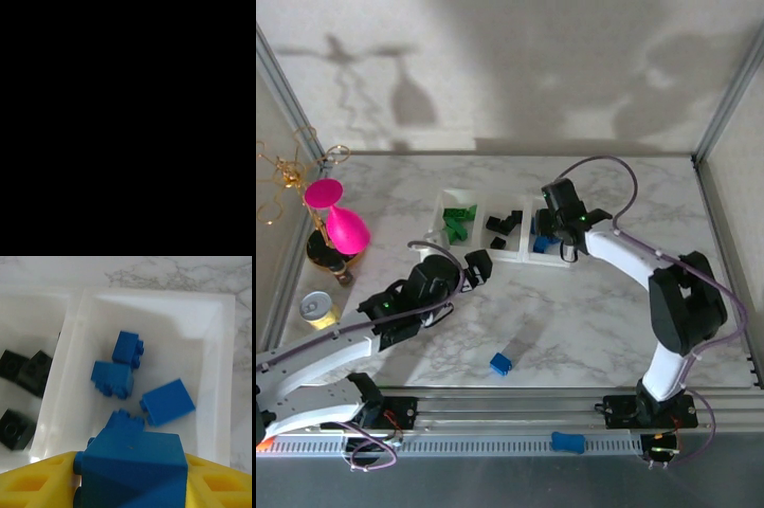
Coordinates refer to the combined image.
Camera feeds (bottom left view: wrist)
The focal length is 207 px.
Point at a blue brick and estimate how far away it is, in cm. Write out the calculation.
Pixel: (131, 458)
Edge pixels: (80, 468), (187, 468)
Size in pixels = 187 − 80 = 107 px
Physical size ≈ 3.8 cm
Depth = focal length × physical size / size in pixels = 207 × 3.8 / 107 = 7.4 cm
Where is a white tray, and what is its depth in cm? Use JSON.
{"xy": [223, 377], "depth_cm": 14.1}
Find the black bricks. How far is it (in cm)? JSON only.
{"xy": [12, 428], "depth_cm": 20.7}
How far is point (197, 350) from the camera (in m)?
0.222
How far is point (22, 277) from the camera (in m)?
0.292
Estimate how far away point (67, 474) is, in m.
0.073
